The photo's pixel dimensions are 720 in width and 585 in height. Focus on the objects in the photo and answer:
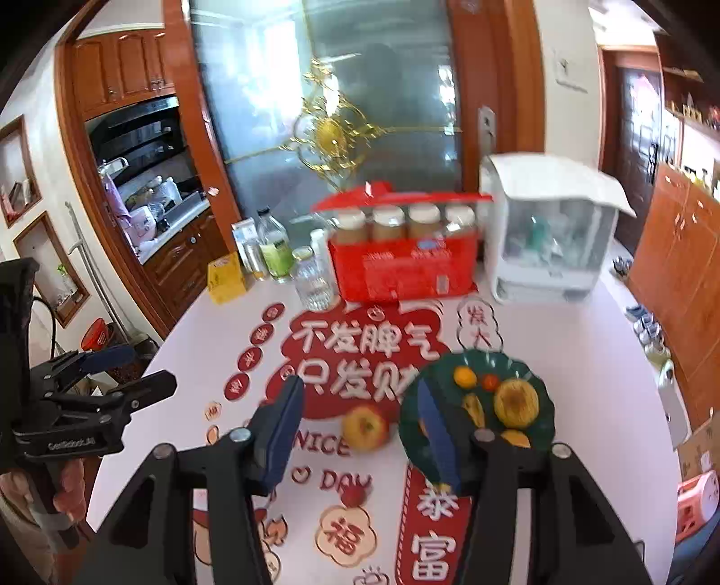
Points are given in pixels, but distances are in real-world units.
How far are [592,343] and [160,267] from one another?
5.886 feet

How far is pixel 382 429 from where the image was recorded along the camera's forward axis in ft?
1.113

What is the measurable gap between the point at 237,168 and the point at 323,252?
0.354m

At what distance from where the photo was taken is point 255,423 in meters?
0.089

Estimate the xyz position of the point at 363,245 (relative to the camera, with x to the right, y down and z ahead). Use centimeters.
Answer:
(0.5, -11.4, 48.4)

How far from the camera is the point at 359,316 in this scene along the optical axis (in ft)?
1.861

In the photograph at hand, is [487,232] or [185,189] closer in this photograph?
[487,232]

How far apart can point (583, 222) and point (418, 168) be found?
378 millimetres

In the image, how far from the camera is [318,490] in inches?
12.64

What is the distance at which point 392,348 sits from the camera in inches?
19.44

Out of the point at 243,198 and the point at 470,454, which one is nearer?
the point at 470,454

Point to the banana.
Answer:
(474, 409)

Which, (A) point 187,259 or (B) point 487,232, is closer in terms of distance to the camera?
(B) point 487,232

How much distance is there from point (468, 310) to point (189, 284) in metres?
1.572

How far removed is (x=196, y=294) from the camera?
1511 mm

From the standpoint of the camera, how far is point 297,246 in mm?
709

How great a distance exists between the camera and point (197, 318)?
64.5 centimetres

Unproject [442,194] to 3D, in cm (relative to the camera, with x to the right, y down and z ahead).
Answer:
(14.7, -20.7, 44.9)
